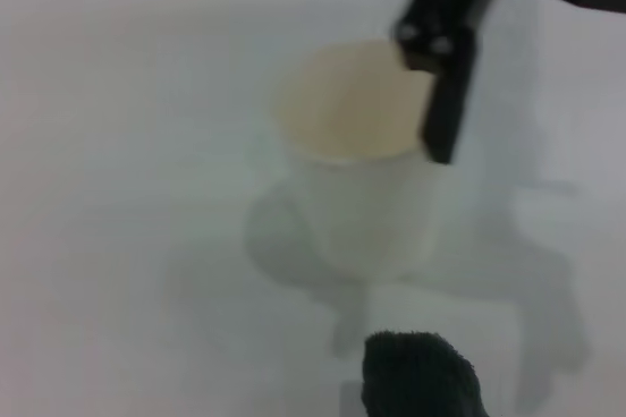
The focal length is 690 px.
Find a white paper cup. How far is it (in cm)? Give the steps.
Location: (348, 110)
Edges: (344, 44), (386, 279)
Span in the image = √((386 − 344)² + (279 − 44)²) = 239 px
True span ≈ 9.9 cm
Depth = focal length × true span ÷ span in the image = 690 × 9.9 ÷ 239 = 28.6 cm
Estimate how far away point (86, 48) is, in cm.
43.2
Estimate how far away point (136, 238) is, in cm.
32.4
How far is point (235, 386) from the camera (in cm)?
26.8
